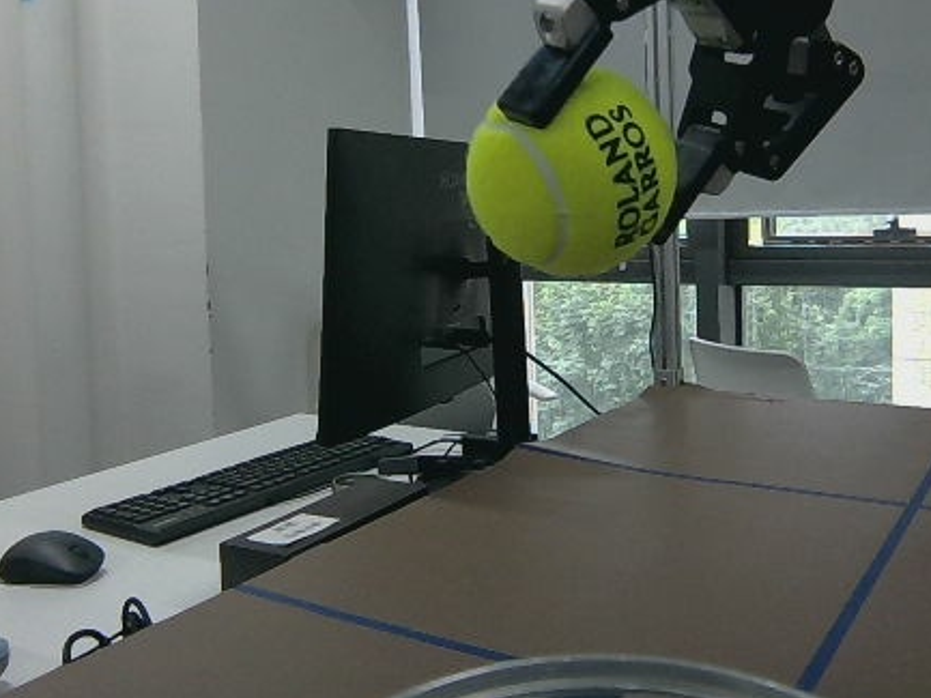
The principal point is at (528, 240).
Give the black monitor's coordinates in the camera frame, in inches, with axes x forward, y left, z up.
(44.2, 5.2, -1.7)
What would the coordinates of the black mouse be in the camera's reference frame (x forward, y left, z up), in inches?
(39.7, 19.2, -12.7)
